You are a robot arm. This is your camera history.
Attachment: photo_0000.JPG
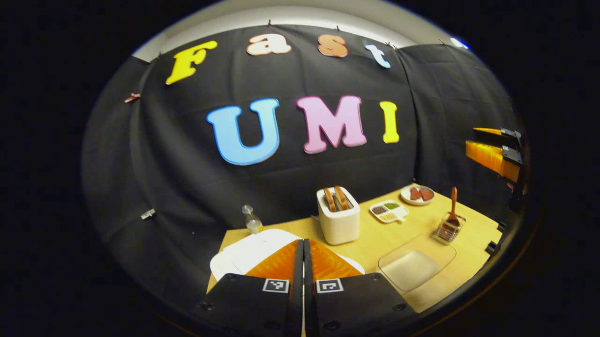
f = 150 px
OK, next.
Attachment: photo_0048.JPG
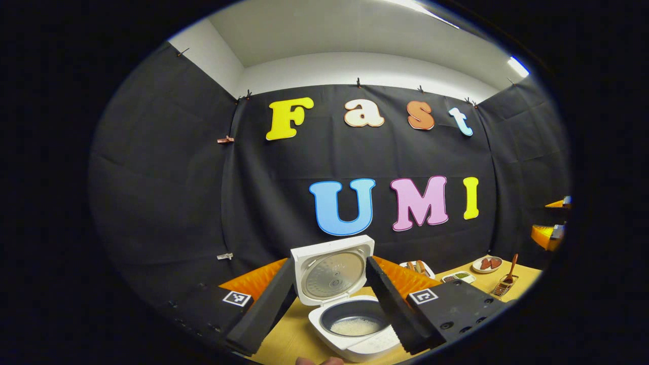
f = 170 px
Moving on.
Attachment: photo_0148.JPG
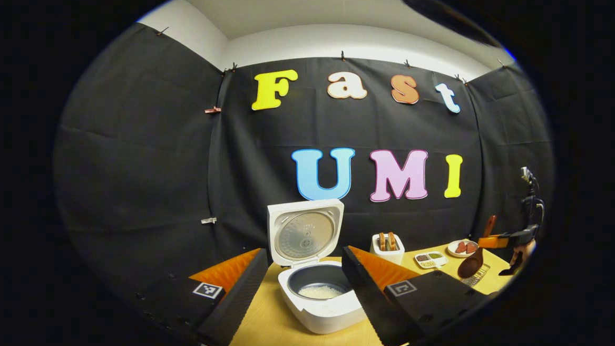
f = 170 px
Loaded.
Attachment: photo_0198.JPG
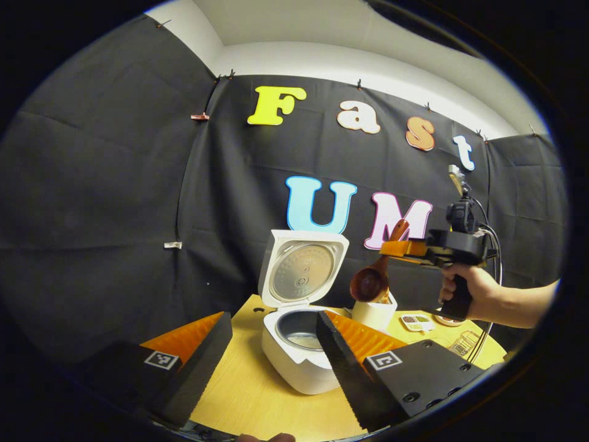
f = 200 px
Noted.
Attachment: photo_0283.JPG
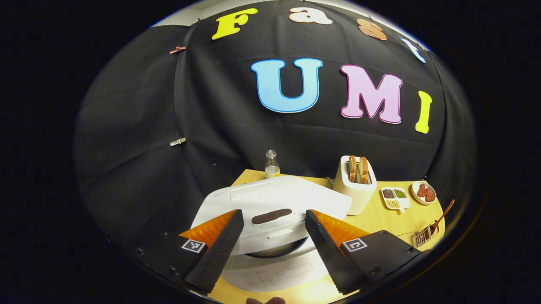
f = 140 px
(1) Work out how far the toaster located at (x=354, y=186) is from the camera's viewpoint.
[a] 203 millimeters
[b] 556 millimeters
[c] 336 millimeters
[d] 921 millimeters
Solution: c
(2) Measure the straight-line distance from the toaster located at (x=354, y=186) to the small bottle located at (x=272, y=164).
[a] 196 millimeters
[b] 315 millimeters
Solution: b
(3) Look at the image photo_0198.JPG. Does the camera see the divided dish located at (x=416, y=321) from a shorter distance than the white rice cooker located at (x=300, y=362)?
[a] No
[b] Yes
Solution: a
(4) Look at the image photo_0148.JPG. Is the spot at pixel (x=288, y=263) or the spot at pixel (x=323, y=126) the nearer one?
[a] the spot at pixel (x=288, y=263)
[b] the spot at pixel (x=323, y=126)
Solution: a
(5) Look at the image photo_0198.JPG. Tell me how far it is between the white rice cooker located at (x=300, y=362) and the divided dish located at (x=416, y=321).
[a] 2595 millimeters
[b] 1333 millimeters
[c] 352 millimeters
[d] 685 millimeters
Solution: d
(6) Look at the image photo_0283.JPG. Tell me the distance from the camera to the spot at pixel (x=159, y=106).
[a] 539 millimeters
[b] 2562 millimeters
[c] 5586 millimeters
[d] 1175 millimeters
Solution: a
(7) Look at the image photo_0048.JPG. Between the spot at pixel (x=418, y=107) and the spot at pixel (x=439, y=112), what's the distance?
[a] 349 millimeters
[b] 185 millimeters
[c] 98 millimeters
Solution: b
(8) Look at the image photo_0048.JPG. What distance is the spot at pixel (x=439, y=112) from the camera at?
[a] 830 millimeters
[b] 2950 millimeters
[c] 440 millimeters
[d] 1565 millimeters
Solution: a
